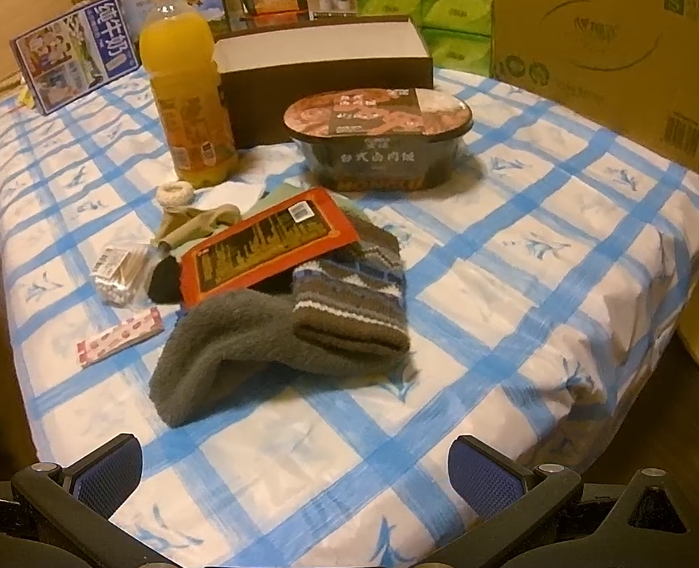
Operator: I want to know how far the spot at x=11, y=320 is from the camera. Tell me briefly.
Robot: Approximately 0.447 meters.
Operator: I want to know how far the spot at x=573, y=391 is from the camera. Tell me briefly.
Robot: Approximately 0.357 meters.
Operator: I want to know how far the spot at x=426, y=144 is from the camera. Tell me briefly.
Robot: Approximately 0.485 meters.
